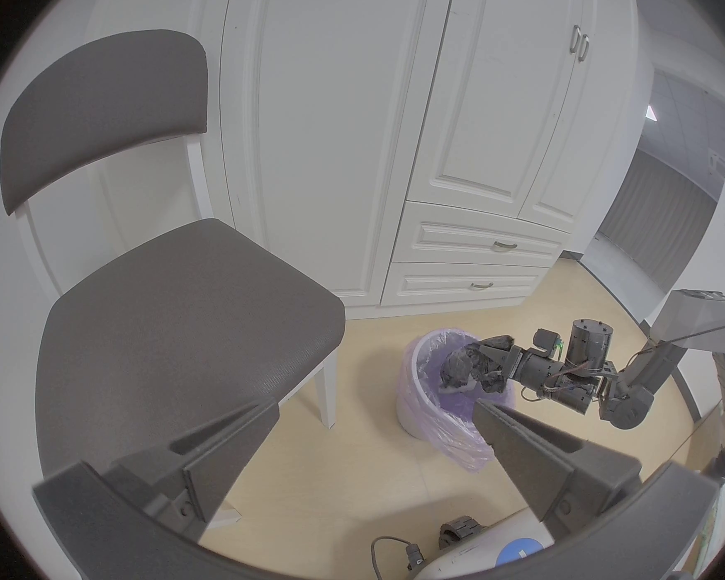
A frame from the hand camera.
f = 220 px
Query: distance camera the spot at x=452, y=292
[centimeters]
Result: Approx. 75.9 cm
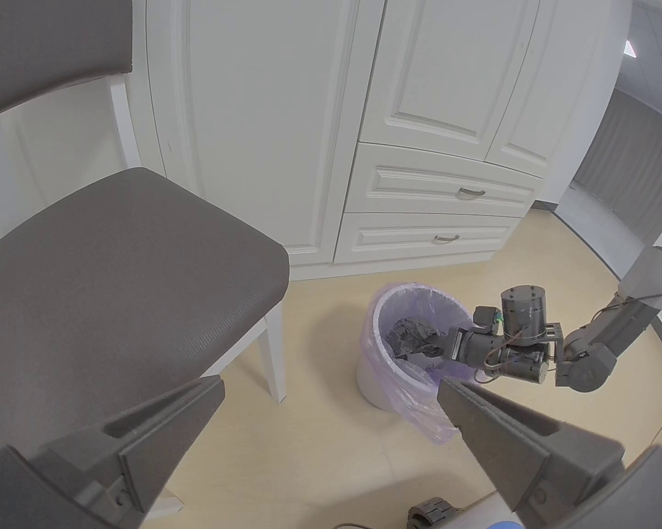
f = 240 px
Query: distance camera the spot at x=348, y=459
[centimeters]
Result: Approx. 41.8 cm
